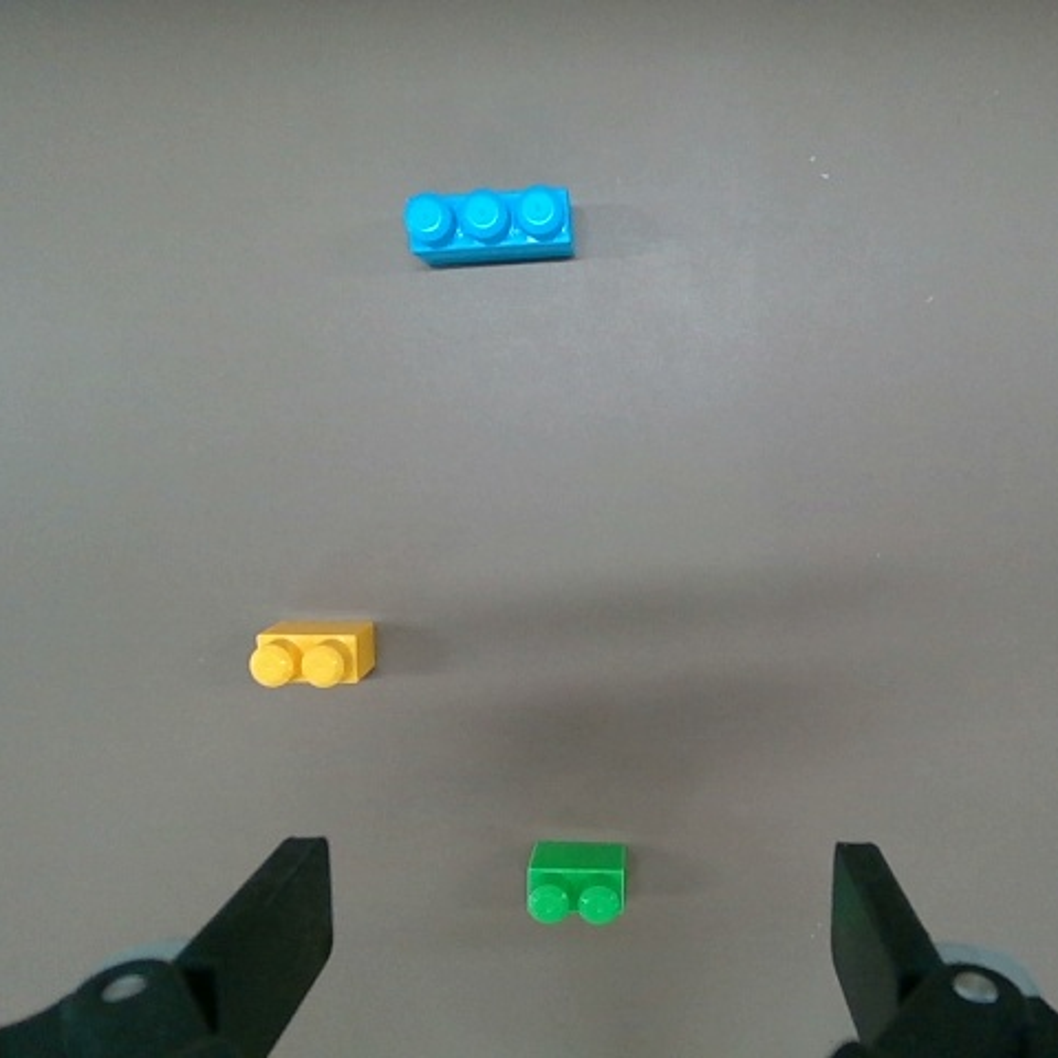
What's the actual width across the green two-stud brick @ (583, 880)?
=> About 64 mm.
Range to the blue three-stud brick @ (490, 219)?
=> About 487 mm.
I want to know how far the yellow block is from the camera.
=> About 521 mm.
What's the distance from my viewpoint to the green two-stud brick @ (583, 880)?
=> About 552 mm.
